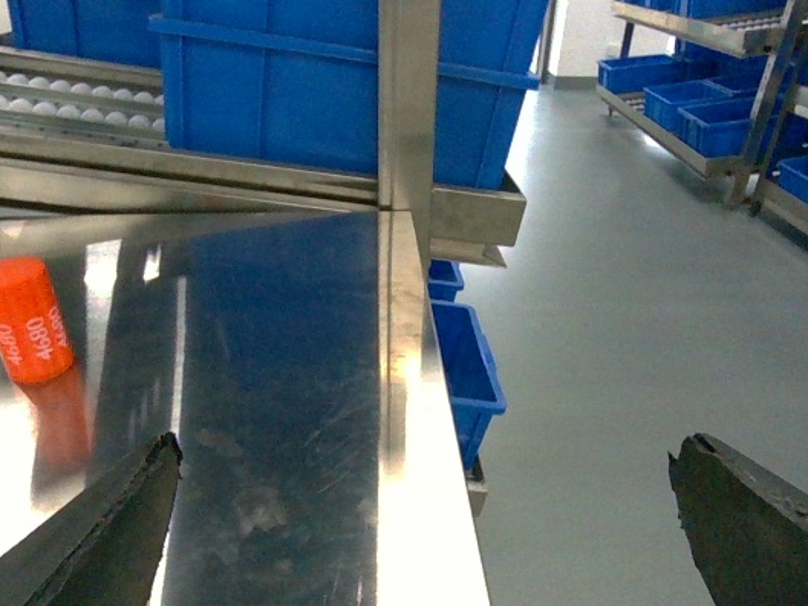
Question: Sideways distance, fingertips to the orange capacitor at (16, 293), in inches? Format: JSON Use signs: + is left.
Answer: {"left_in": 10.1}

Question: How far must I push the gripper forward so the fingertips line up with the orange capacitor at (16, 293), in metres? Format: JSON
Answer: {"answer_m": 0.288}

